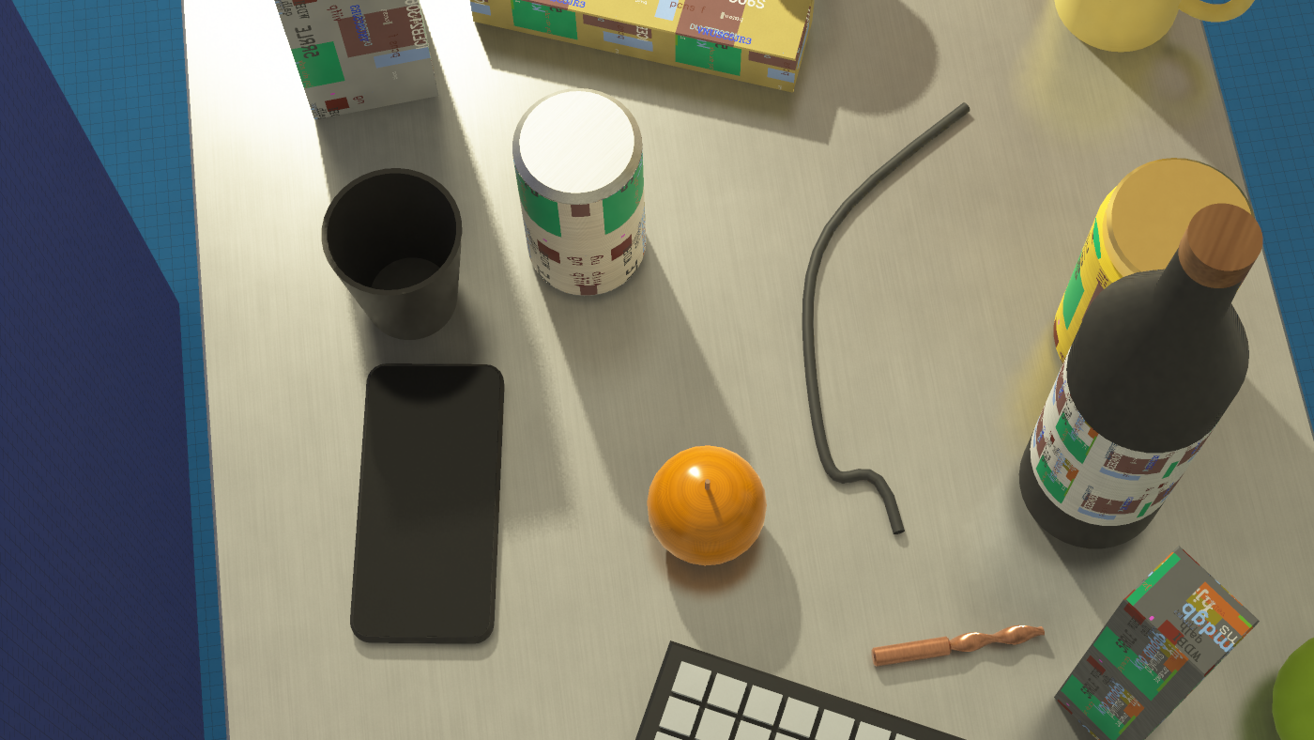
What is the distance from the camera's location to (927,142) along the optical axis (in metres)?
1.196

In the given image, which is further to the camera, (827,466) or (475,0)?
(475,0)

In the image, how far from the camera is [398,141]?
3.952 ft

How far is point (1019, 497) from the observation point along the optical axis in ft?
3.677

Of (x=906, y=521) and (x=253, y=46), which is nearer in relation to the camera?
(x=906, y=521)

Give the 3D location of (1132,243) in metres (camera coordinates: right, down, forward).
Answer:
(0.229, -0.061, 1.014)

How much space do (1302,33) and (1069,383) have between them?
1.233m

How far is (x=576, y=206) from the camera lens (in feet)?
3.475

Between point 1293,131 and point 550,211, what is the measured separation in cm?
118.6

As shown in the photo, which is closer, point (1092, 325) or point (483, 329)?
point (1092, 325)

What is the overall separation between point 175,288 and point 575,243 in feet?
3.219

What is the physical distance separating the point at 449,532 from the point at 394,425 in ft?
0.222

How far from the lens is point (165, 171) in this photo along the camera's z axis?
203.7 cm

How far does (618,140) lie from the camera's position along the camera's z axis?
3.496 feet

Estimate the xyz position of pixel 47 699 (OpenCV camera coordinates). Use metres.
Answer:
(-0.388, 0.209, 1.341)

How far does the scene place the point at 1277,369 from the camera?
1146 mm

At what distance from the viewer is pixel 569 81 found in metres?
1.218
